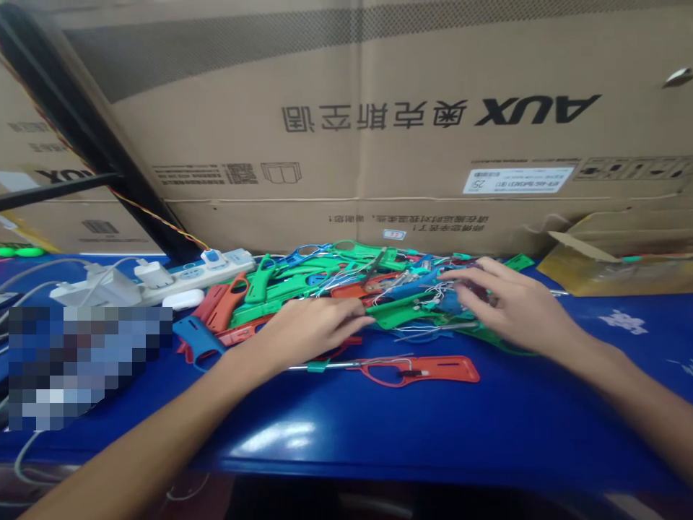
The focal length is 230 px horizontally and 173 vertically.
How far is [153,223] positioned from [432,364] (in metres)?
0.558

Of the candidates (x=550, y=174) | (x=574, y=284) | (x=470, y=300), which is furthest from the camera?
(x=574, y=284)

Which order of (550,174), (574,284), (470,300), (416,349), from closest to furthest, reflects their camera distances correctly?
(470,300) < (416,349) < (550,174) < (574,284)

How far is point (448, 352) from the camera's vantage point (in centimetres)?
29.9

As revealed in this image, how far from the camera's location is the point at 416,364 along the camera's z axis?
28.4 cm

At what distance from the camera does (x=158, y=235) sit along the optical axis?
454 millimetres

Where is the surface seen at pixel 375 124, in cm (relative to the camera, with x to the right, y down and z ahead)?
(3.8, -23.9, 30.8)

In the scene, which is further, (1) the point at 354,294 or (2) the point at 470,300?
(1) the point at 354,294

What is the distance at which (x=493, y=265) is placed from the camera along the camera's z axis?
0.813 ft

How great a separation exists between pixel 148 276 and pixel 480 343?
516mm

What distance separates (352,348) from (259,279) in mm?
218

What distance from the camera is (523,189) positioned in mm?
367

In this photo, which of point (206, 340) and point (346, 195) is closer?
point (206, 340)

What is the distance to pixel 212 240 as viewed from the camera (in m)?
0.499

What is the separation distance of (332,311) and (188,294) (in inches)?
11.33

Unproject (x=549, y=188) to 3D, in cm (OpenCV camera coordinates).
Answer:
(31.9, -14.8, 36.5)

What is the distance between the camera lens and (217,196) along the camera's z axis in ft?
1.340

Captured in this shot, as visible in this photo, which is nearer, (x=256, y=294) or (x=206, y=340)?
(x=206, y=340)

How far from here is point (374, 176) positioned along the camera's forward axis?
0.367 meters

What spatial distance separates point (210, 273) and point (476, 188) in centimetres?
49.4

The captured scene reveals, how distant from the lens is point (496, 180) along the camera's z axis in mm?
357

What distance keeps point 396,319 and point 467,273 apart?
139 mm

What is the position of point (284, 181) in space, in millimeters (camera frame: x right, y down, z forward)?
(-102, -170, 377)
